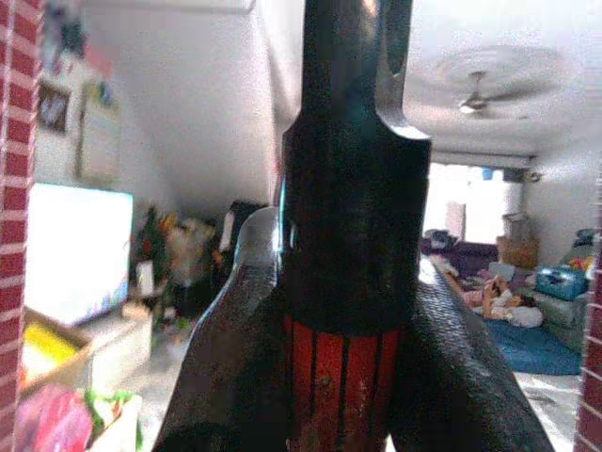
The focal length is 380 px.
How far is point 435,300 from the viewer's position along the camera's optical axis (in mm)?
62

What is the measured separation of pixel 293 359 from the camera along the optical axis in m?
0.062

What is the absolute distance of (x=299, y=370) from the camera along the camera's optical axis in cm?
6.2

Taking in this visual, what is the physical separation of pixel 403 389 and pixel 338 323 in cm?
1.5

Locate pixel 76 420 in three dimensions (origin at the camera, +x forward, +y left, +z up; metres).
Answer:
(0.833, 0.497, -0.428)

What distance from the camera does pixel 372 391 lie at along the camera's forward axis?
61 mm

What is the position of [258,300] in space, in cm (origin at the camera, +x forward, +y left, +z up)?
(6.2, 0.7, -1.2)

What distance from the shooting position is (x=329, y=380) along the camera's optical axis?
6.1 centimetres

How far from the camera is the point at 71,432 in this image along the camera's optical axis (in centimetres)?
81.0

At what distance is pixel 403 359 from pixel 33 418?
0.972 m

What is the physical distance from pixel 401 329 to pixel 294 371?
0.061 feet

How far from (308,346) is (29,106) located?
652mm

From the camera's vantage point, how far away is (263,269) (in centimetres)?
6.9

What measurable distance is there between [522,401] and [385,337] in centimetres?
2.0

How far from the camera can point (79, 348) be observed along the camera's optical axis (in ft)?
3.283

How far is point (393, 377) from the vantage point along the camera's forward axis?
6.1cm

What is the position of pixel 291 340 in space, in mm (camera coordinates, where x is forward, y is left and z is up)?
(62, 2, -19)
